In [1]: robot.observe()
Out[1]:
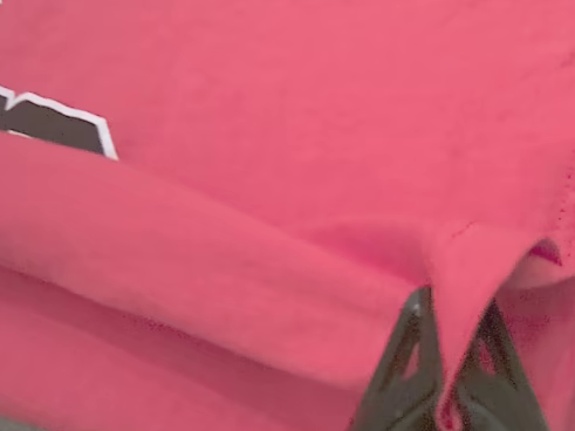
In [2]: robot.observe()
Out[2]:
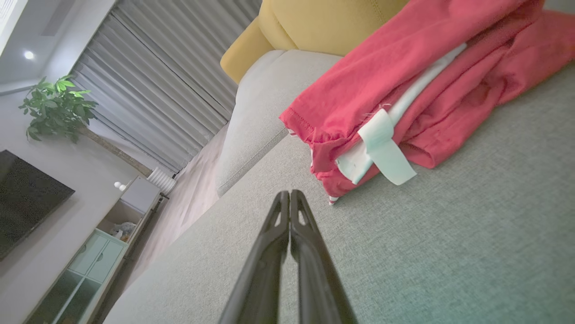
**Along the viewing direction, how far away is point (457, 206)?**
135 mm.

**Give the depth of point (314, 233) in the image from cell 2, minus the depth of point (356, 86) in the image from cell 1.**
-99 mm.

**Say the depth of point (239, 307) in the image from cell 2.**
55 mm.

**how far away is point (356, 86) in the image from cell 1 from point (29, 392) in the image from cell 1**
118 mm.

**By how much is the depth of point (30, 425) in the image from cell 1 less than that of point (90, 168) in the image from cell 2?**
2580 mm.

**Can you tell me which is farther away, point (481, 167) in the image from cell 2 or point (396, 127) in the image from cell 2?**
Point (396, 127) in the image from cell 2.

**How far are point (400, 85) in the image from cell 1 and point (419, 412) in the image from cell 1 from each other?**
121 mm.

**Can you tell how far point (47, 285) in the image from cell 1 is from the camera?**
170 mm.

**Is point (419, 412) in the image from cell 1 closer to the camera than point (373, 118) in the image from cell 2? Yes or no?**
Yes.

